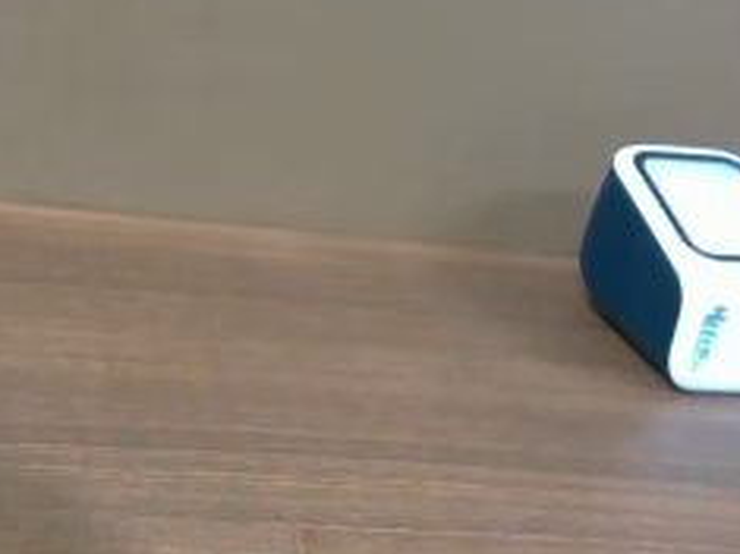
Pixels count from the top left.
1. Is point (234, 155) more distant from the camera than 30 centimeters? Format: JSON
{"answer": true}
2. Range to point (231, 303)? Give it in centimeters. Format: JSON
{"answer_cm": 53.9}
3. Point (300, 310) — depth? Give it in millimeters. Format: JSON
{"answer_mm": 548}
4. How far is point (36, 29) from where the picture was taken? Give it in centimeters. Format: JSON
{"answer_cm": 56.0}
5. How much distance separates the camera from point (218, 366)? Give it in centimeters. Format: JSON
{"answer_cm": 48.1}
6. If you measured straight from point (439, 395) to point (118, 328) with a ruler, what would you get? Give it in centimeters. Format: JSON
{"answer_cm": 15.7}
